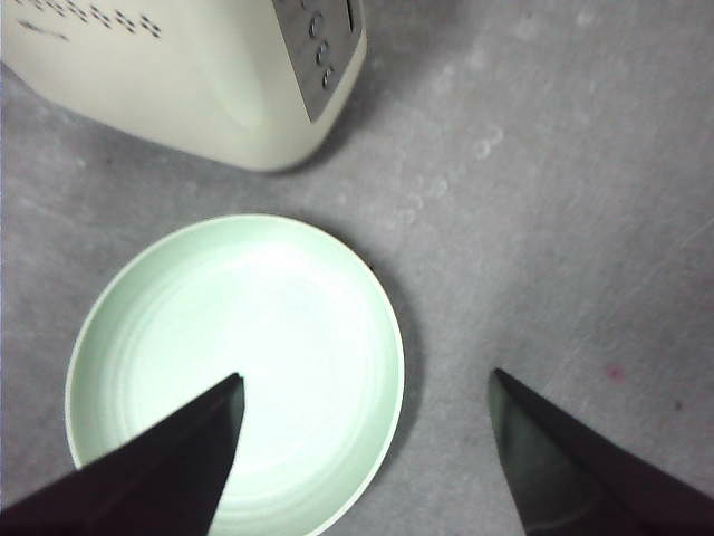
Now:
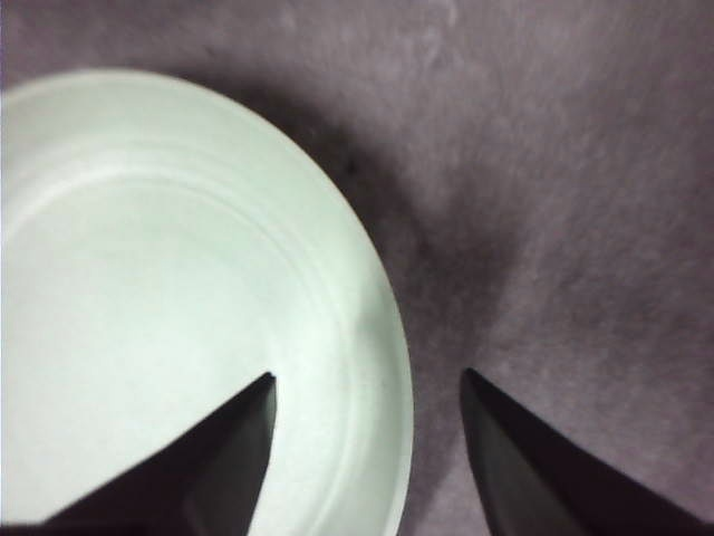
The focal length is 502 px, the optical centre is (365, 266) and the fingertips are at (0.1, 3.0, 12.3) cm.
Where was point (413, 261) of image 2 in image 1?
[402, 312]
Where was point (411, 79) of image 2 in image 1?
[401, 230]
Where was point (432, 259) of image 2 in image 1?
[410, 312]
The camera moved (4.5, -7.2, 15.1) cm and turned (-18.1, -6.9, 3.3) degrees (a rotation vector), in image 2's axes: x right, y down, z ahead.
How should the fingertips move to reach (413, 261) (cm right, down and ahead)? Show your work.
Match in image 1: (402, 312)
Lens distortion: small
With the camera's turn undone = (402, 312) rotated by (18.1, 6.9, -3.3) degrees = (464, 147)
Parallax in y = 147 - 261 = -114 px
Pixels from centre = 147 - 266 = -119 px
Depth = (focal length * move down - pixels from centre * move ahead) / parallax = (502 * (-7.2) - (-119) * 15.1) / (-114) = (-3614.4 - (-1796.9)) / (-114) = -1817.5 / (-114) = 15.9 cm
Right of the camera = (x - centre x) * depth / focal length = (413 - 365) * 15.9 / 502 = 1.5 cm
Down from the camera = (y - centre y) * depth / focal length = (261 - 266) * 15.9 / 502 = -0.2 cm
From the fingertips = (right, down, depth) - fingertips = (1.5, -0.2, 15.9) - (0.1, 3.0, 12.3) = (1.4, -3.2, 3.6) cm
Between the fingers? no
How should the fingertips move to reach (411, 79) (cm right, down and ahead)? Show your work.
Match in image 1: (401, 230)
Lens distortion: small
With the camera's turn undone = (401, 230) rotated by (18.1, 6.9, -3.3) degrees = (461, 55)
Parallax in x = 461 - 411 = 50 px
Pixels from centre = 461 - 365 = 96 px
Depth = (focal length * move right - pixels from centre * move ahead) / parallax = (502 * 4.5 - 96 * 15.1) / 50 = (2259 - 1449.6) / 50 = 809.4 / 50 = 16.2 cm
Right of the camera = (x - centre x) * depth / focal length = (411 - 365) * 16.2 / 502 = 1.5 cm
Down from the camera = (y - centre y) * depth / focal length = (79 - 266) * 16.2 / 502 = -6.0 cm
From the fingertips = (right, down, depth) - fingertips = (1.5, -6.0, 16.2) - (0.1, 3.0, 12.3) = (1.4, -9.0, 3.9) cm
Between the fingers? no
